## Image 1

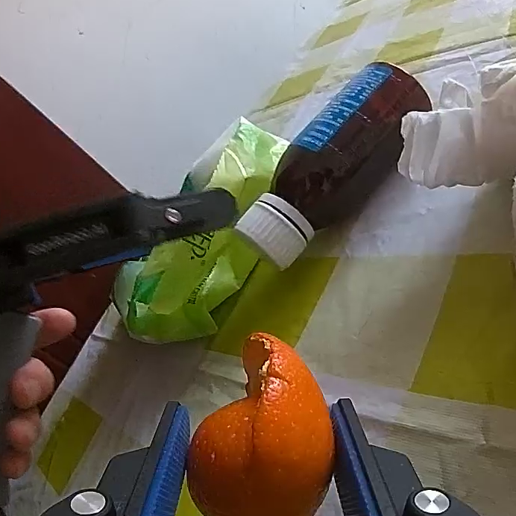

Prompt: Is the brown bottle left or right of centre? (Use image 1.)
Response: Right.

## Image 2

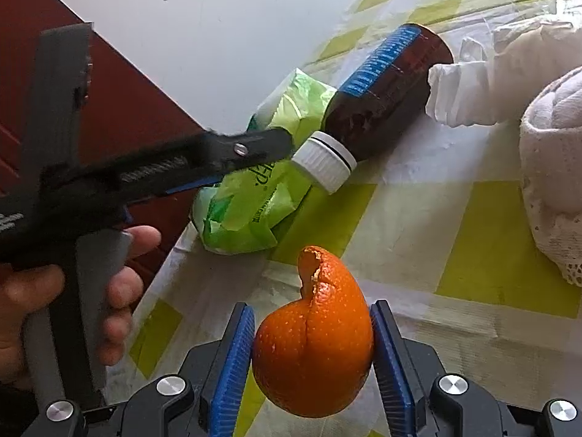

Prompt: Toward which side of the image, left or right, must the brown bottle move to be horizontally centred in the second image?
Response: Left.

